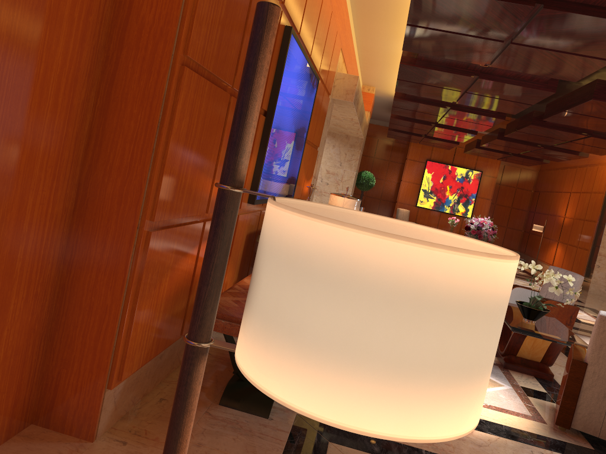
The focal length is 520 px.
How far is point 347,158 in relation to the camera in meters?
14.6

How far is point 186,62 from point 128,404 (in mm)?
1827

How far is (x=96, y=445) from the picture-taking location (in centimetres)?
248

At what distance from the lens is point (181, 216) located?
9.34 feet

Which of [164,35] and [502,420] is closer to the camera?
[164,35]

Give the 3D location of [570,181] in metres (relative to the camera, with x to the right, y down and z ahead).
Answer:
(8.56, -0.80, 16.80)

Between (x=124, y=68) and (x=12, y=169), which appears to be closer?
(x=12, y=169)

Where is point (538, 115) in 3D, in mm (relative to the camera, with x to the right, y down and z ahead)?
(4476, -1723, 9977)

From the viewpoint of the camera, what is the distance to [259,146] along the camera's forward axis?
13.9 feet

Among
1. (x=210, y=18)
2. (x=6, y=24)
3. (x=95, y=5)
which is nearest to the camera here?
(x=6, y=24)

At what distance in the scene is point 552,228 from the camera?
1744 centimetres

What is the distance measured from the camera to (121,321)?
2.49m

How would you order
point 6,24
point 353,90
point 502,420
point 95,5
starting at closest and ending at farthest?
point 6,24, point 95,5, point 502,420, point 353,90

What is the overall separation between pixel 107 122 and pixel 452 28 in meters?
4.20

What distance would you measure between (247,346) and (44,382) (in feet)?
7.83

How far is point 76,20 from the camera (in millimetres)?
2184

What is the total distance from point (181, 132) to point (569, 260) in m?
15.5

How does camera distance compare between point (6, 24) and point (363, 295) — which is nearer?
point (363, 295)

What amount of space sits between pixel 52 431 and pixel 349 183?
1243 centimetres

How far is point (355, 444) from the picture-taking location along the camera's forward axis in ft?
9.94

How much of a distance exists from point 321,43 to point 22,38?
4.51m

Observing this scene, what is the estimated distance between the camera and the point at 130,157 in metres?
2.43

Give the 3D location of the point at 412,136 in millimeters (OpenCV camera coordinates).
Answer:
(3373, -2158, 16200)
